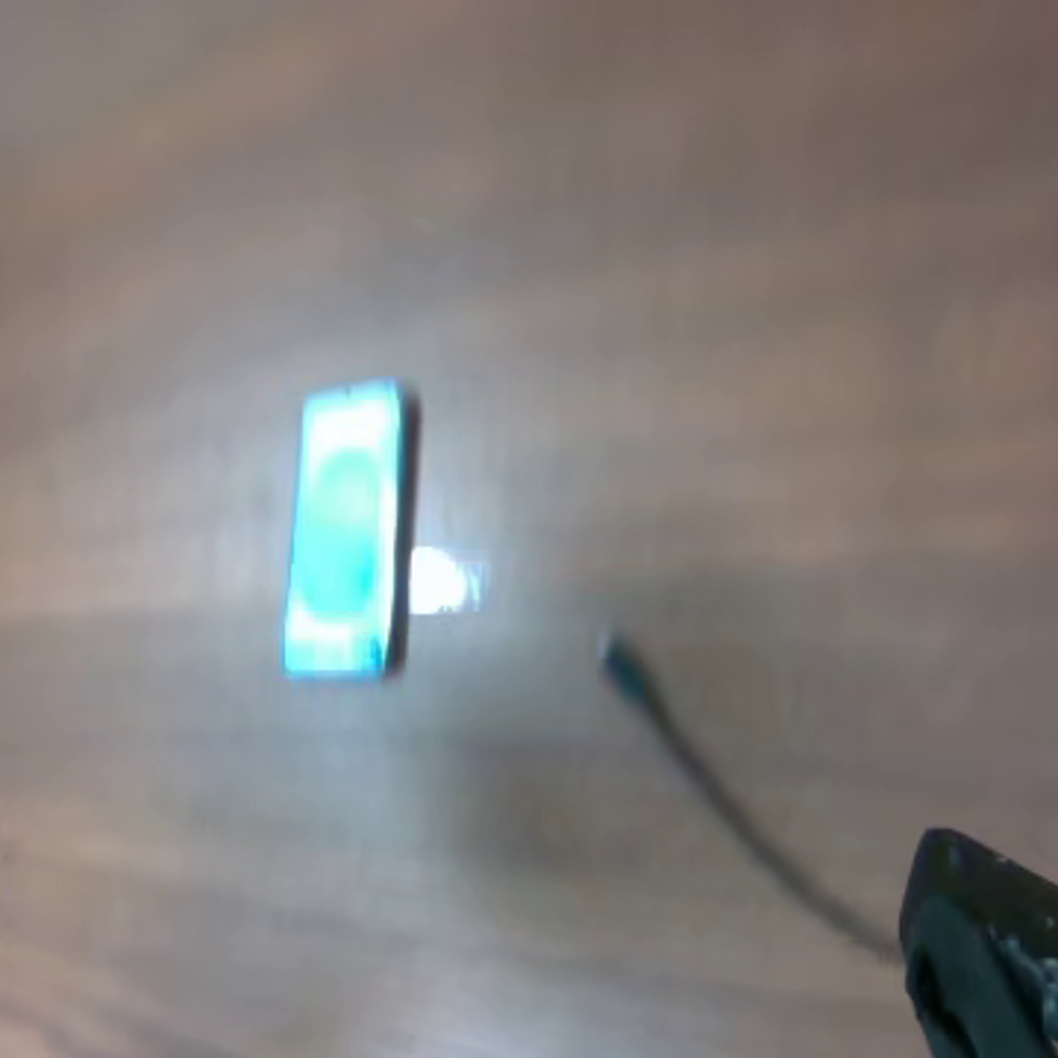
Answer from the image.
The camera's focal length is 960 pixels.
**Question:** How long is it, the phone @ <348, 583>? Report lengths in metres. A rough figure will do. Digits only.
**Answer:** 0.15

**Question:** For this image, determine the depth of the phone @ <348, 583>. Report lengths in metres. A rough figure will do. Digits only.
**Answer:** 0.48

